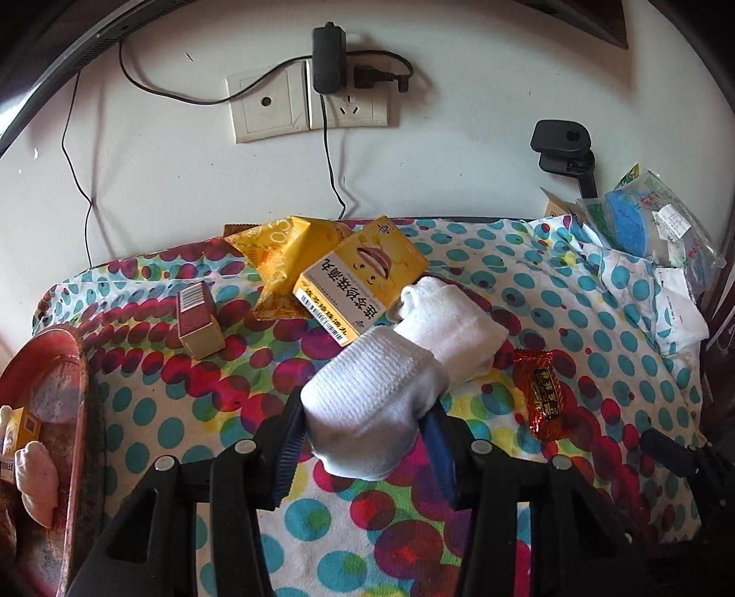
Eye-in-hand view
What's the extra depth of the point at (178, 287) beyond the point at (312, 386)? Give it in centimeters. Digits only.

16

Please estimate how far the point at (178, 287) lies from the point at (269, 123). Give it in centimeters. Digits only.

20

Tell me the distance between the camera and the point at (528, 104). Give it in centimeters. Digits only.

24

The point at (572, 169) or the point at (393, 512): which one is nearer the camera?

point at (393, 512)

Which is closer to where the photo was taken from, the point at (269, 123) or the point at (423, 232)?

point at (269, 123)

